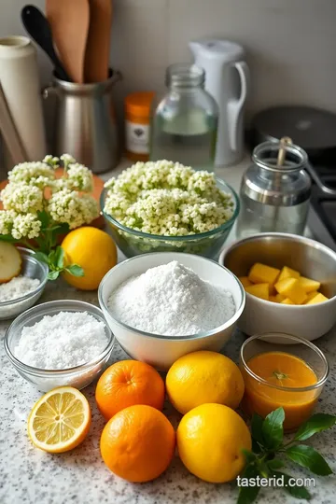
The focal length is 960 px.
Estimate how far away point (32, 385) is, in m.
1.161
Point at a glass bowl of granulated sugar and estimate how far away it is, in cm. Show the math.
Pixel: (171, 306)
Edges: (102, 306), (244, 304)
Apparent size = √((244 - 102)² + (306 - 304)²) = 142 px
True size ≈ 17.1 cm
Distance from the camera = focal length × true size / apparent size = 960 × 17.1 / 142 = 115.6 cm
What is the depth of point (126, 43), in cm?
159.4
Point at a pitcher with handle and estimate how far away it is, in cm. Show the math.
Pixel: (225, 92)
Edges: (217, 39), (234, 162)
Apparent size = √((234 - 217)² + (162 - 39)²) = 124 px
True size ≈ 20.5 cm
Distance from the camera = focal length × true size / apparent size = 960 × 20.5 / 124 = 158.7 cm
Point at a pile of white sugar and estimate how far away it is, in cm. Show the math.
Pixel: (171, 301)
Edges: (109, 299), (234, 306)
Apparent size = √((234 - 109)² + (306 - 299)²) = 125 px
True size ≈ 15.1 cm
Distance from the camera = focal length × true size / apparent size = 960 × 15.1 / 125 = 116.0 cm
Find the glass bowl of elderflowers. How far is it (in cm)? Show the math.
Pixel: (169, 209)
Edges: (101, 203), (237, 215)
Apparent size = √((237 - 101)² + (215 - 203)²) = 137 px
True size ≈ 18.3 cm
Distance from the camera = focal length × true size / apparent size = 960 × 18.3 / 137 = 128.2 cm
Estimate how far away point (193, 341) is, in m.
1.125
